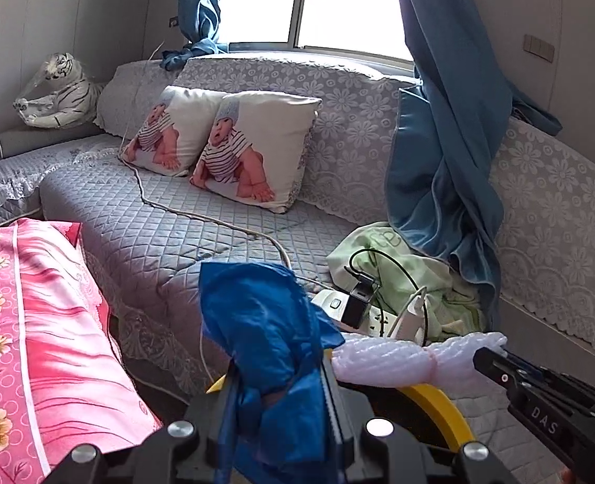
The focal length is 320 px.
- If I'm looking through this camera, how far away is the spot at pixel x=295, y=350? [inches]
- In camera coordinates, the spot at pixel x=295, y=350 has a depth of 4.3 inches.
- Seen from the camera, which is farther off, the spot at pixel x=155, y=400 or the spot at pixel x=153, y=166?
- Of the spot at pixel x=155, y=400 and the spot at pixel x=153, y=166, the one farther from the camera is the spot at pixel x=153, y=166.
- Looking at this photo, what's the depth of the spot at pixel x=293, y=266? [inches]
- The distance between the lens and the spot at pixel x=293, y=266 is 25.6 inches.
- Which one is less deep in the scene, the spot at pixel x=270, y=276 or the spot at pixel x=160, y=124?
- Between the spot at pixel x=270, y=276 and the spot at pixel x=160, y=124, the one closer to the camera is the spot at pixel x=270, y=276.
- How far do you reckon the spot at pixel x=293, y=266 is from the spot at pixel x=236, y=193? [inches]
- The spot at pixel x=293, y=266 and the spot at pixel x=236, y=193 are 15.5 inches apart.
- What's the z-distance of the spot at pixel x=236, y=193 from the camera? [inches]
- The distance from the camera to the spot at pixel x=236, y=193 comes out to 37.3 inches.
